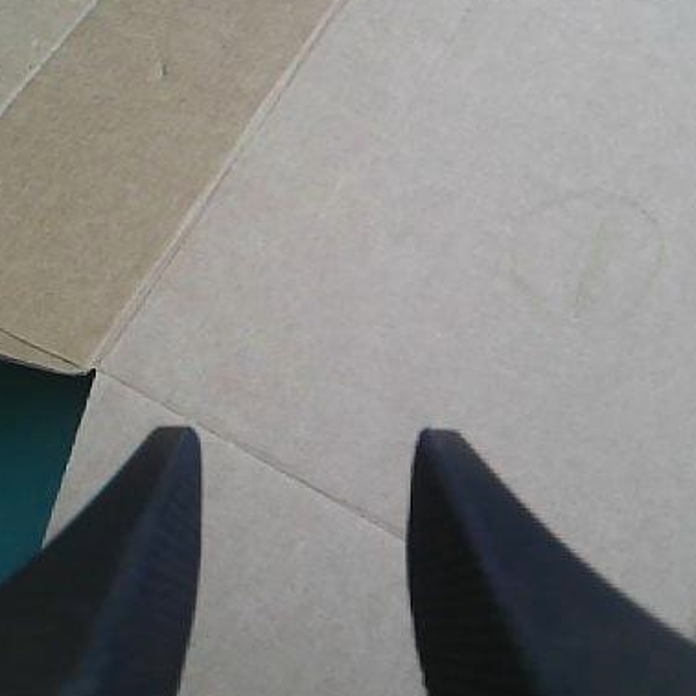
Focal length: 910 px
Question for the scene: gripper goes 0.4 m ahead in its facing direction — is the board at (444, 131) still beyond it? nope
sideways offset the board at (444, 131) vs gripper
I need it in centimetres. Probably 5.2 cm right.
